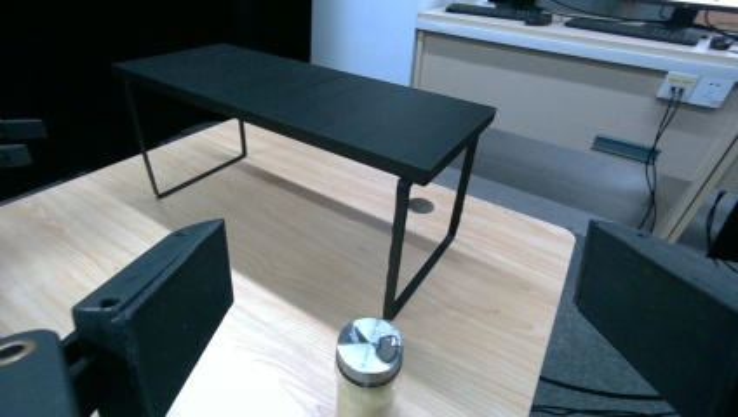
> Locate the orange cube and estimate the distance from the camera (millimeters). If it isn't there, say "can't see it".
can't see it
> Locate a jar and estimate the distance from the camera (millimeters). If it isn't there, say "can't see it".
column 368, row 367, 322 millimeters
